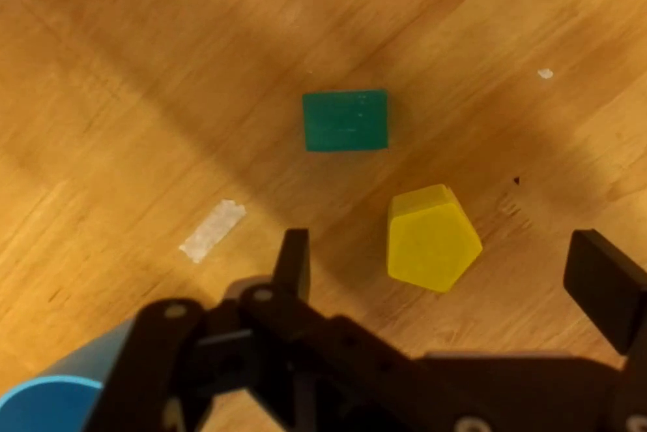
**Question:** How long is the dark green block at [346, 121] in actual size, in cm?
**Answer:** 3.3 cm

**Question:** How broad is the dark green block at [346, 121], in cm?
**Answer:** 2.3 cm

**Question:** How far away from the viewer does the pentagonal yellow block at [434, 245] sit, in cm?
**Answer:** 19.4 cm

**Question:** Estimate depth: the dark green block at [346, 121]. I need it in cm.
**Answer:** 19.2 cm

